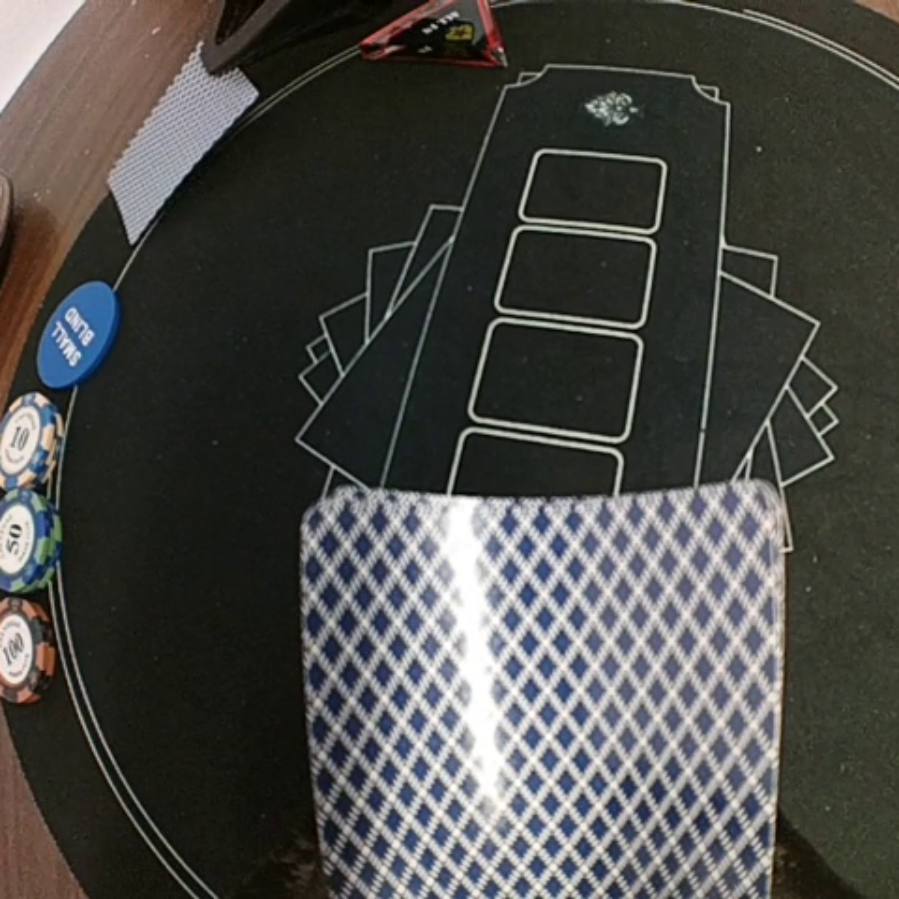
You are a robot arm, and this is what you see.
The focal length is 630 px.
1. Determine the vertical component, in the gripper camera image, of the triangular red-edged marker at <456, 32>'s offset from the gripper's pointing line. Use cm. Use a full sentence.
To bring the jaws onto the triangular red-edged marker at <456, 32> vertically in the wrist view, the gripper should travel 16.4 centimetres up.
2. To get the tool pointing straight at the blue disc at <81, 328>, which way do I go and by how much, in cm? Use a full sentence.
The gripper is lined up with the blue disc at <81, 328> once it moves 19.0 centimetres to the left and 5.3 centimetres up.
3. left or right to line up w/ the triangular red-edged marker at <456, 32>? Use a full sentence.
For alignment with the triangular red-edged marker at <456, 32>, the direction of travel is left.
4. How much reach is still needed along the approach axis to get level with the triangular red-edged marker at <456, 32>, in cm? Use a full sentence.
The gripper's remaining advance to be level with the triangular red-edged marker at <456, 32> is 21.6 centimetres.
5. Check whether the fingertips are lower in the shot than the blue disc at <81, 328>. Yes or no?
Yes.
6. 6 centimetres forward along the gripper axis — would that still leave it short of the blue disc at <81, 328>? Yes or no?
Yes.
